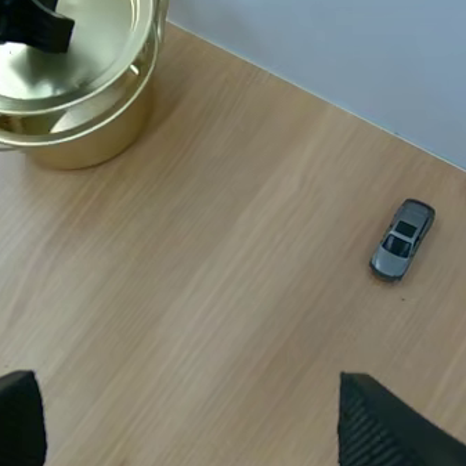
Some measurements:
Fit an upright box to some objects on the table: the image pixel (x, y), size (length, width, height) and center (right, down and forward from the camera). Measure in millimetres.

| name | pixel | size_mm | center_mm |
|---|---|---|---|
| gray toy car | [393, 257] | [64, 26, 21] | [125, 7, 393] |

